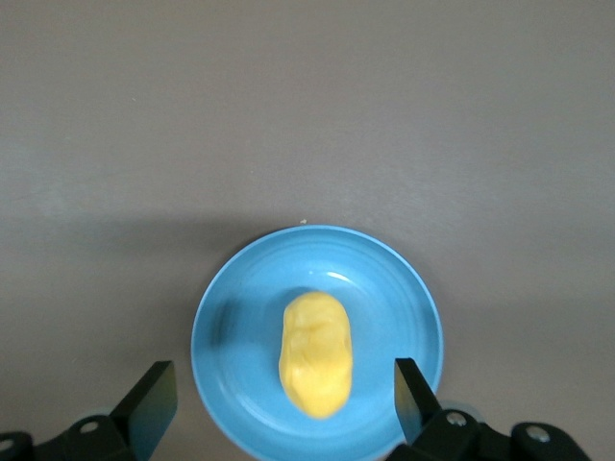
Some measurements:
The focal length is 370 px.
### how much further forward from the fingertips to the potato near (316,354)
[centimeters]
8.6 centimeters

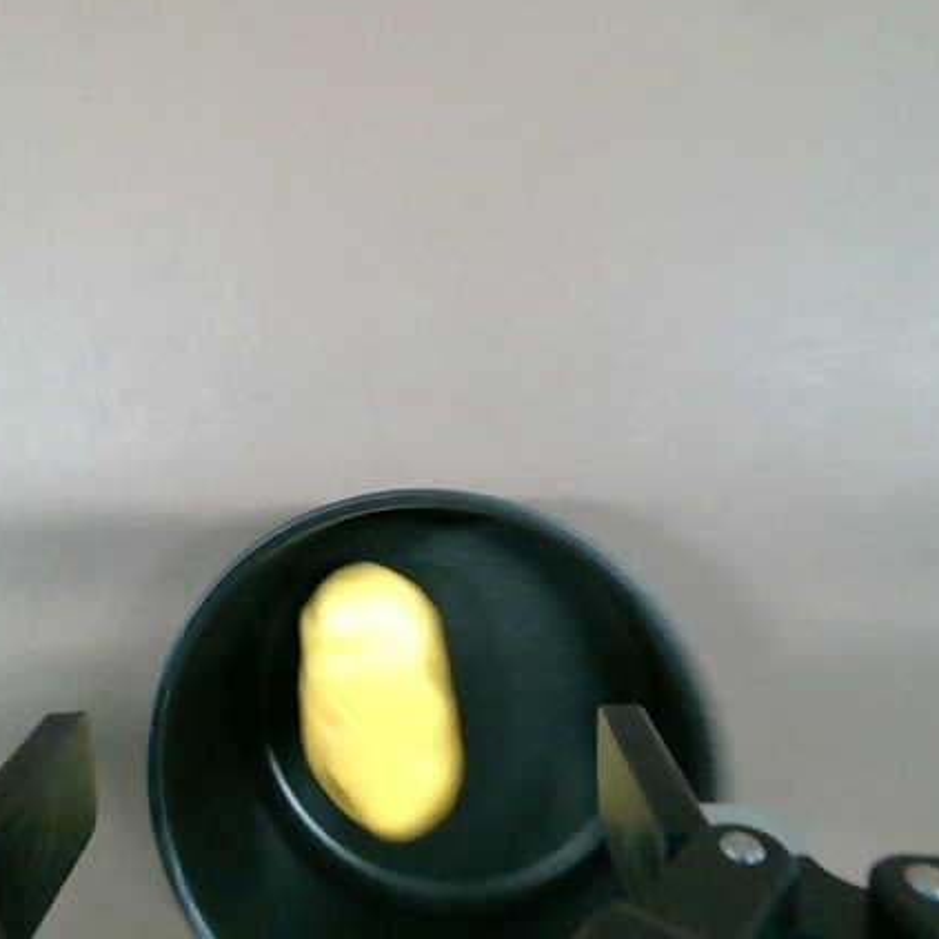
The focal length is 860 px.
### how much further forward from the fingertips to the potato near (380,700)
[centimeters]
11.7 centimeters

